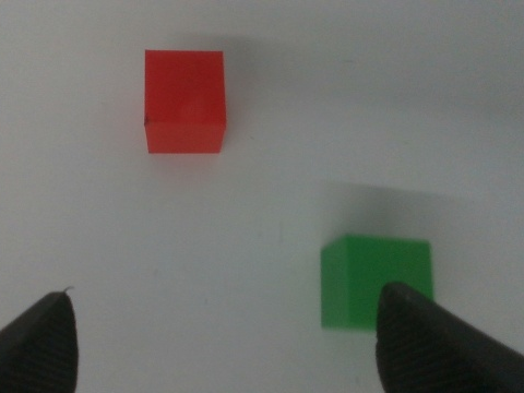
Prompt: From the fingertips, how far forward (along the gripper axis) is the green cube at pixel [367, 261]?
Response: 14 cm.

Prompt: The red cube at pixel [185, 81]: how far in front of the fingers, along the direction the hand points?
Response: 20 cm.

Prompt: Lateral offset direction of the green cube at pixel [367, 261] relative to the TCP: left or right?
Response: Right.

Prompt: Say whether the arm needs to shift left or right to align with the red cube at pixel [185, 81].
Response: Left.

